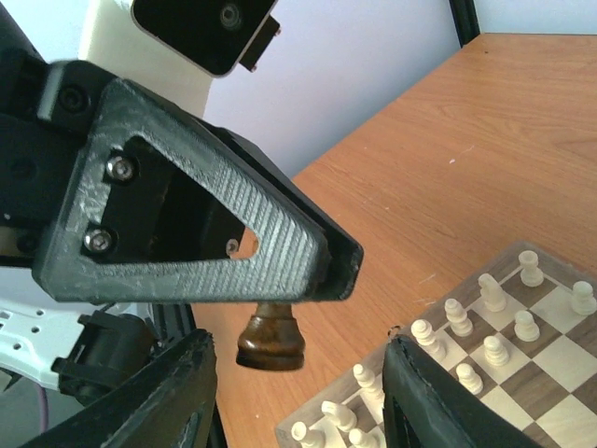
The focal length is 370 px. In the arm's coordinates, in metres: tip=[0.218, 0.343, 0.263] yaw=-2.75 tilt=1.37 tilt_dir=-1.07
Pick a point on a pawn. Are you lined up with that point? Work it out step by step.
Pawn: pixel (583, 302)
Spot straight below the gripper: (303, 346)
Offset right in the image ≈ 0.121 m
Offset up in the image ≈ 0.113 m
Image right, in the arm's axes = (cos(yaw), sin(yaw)) = (cos(-2.75), sin(-2.75)) = (-0.924, -0.382)
Image up, in the arm's axes = (-sin(yaw), cos(yaw)) = (0.382, -0.924)
Move = offset right × image right + offset up × image up = 0.121 × (-0.924, -0.382) + 0.113 × (0.382, -0.924) = (-0.069, -0.151) m
New position = tip + move = (0.218, 0.343) + (-0.069, -0.151) = (0.149, 0.192) m
Length of the move = √((-0.069)² + (-0.151)²) = 0.166 m
Lined up (within 0.02 m)? 0.166 ≥ 0.02, so no
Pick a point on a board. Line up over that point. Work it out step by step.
Board: pixel (544, 391)
Spot straight below the gripper: (303, 346)
Offset right in the image ≈ 0.072 m
Offset up in the image ≈ 0.063 m (as if seen from straight overhead; perspective puts the point's pixel below the landing spot)
Image right, in the arm's axes = (cos(yaw), sin(yaw)) = (cos(-2.75), sin(-2.75)) = (-0.924, -0.382)
Image up, in the arm's axes = (-sin(yaw), cos(yaw)) = (0.382, -0.924)
Move = offset right × image right + offset up × image up = 0.072 × (-0.924, -0.382) + 0.063 × (0.382, -0.924) = (-0.042, -0.086) m
New position = tip + move = (0.218, 0.343) + (-0.042, -0.086) = (0.176, 0.257) m
Length of the move = √((-0.042)² + (-0.086)²) = 0.096 m
Lined up before moving (within 0.02 m)? 0.096 ≥ 0.02, so no
